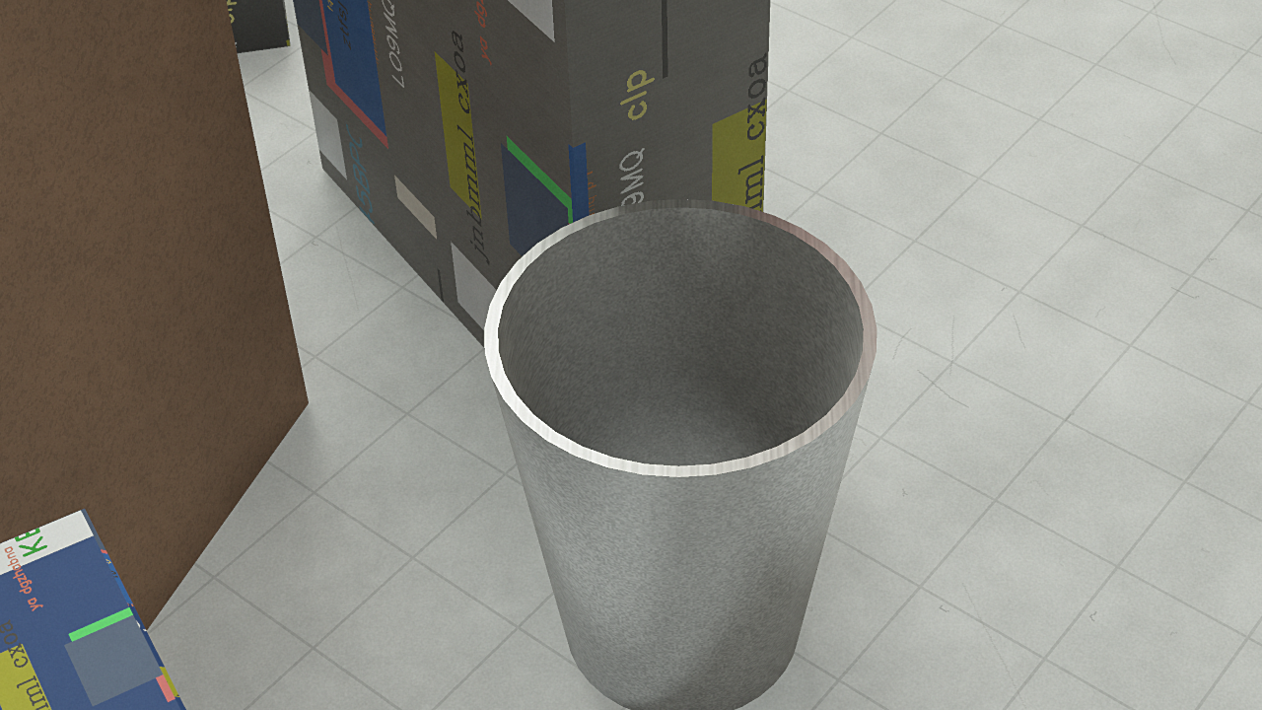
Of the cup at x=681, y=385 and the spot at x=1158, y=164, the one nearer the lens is the cup at x=681, y=385.
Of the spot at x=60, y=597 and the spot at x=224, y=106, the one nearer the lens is the spot at x=60, y=597.
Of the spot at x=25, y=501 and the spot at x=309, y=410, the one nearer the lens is the spot at x=25, y=501.
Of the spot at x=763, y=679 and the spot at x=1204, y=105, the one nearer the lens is the spot at x=763, y=679.
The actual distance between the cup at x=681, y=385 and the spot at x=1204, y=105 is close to 257 millimeters.
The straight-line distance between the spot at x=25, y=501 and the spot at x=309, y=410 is 133 millimeters.
